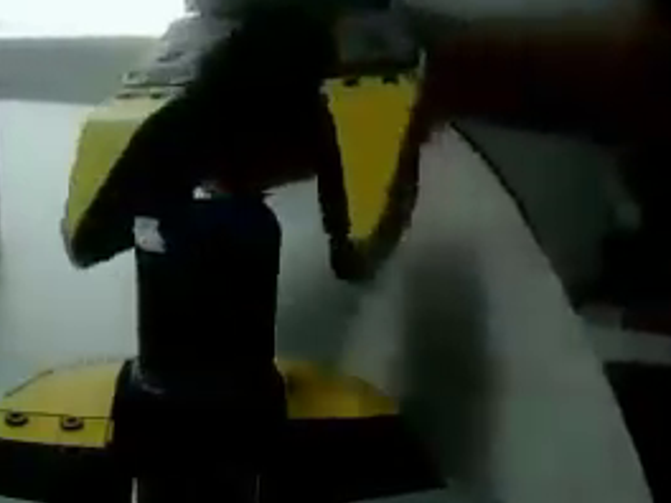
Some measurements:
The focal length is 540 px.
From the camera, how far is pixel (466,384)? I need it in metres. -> ~0.204 m
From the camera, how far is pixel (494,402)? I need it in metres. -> ~0.192 m
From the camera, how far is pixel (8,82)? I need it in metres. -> ~1.397 m
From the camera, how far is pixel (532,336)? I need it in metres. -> ~0.237 m
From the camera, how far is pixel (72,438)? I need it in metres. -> ~0.081 m
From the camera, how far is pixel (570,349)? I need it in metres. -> ~0.224 m
